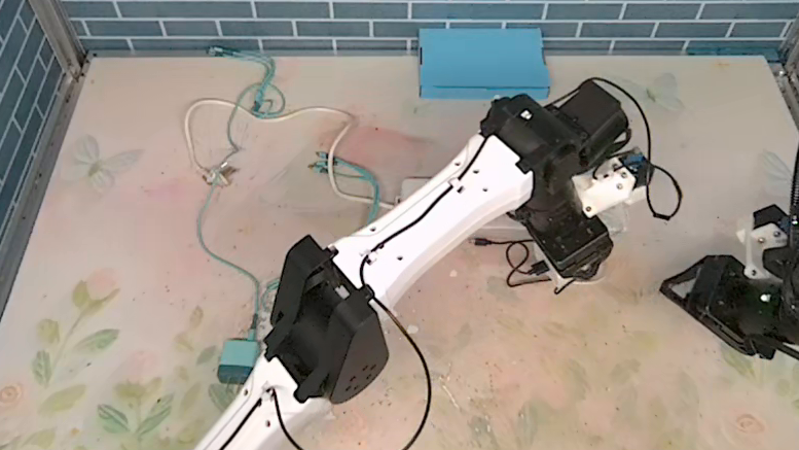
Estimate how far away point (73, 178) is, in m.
1.090
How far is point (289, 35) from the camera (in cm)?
125.5
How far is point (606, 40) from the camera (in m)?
1.268
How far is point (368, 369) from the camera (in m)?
0.635
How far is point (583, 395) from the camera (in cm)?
88.8
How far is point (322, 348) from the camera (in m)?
0.609
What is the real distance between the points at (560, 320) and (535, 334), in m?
0.038
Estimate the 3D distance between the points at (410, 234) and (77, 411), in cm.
52.6
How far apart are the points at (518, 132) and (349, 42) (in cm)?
65.1
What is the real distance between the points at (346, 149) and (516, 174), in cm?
49.9
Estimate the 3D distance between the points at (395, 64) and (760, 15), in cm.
59.9
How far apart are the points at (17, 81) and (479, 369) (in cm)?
78.2
